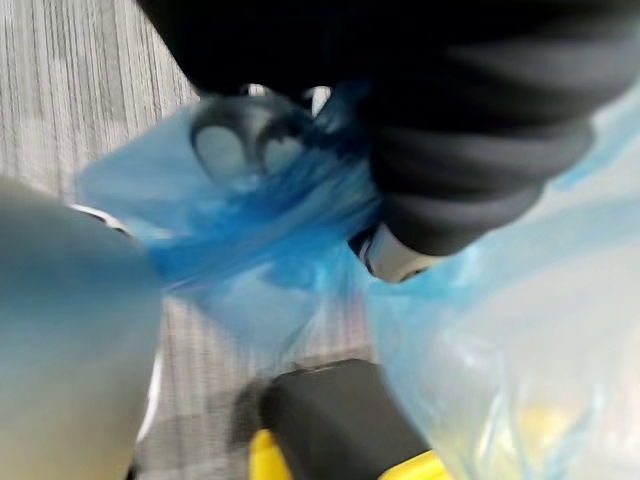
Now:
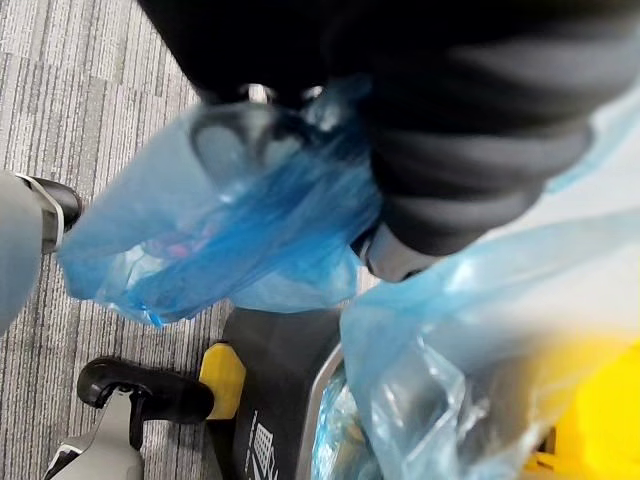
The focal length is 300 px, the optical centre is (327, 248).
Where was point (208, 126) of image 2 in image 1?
on the gripper
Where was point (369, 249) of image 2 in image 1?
on the gripper
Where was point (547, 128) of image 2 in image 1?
on the gripper
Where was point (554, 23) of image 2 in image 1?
on the gripper
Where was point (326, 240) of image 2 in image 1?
moved
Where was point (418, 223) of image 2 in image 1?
on the gripper
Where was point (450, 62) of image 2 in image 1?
on the gripper
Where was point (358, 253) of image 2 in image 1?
on the gripper
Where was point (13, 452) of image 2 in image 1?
out of view
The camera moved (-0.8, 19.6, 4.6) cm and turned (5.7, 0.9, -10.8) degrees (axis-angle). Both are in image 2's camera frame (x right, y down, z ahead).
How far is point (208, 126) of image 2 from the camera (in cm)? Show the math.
Same point in image 1: it moves with the camera, so can't triangulate
Depth ~ 8.4 cm
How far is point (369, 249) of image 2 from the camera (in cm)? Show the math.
Same point in image 1: it moves with the camera, so can't triangulate
Depth ~ 9.9 cm
